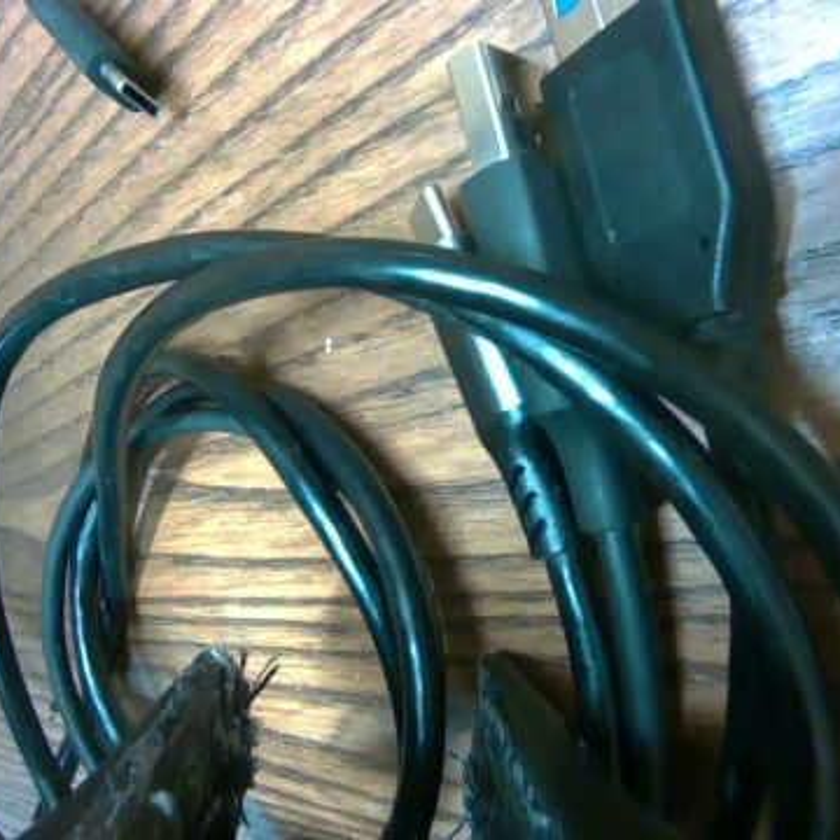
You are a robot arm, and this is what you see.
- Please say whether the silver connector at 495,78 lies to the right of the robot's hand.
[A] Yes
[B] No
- [A]
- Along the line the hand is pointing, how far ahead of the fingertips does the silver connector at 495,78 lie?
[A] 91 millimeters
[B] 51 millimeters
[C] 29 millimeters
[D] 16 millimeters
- [D]
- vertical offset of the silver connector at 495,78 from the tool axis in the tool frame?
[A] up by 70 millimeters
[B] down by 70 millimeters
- [A]
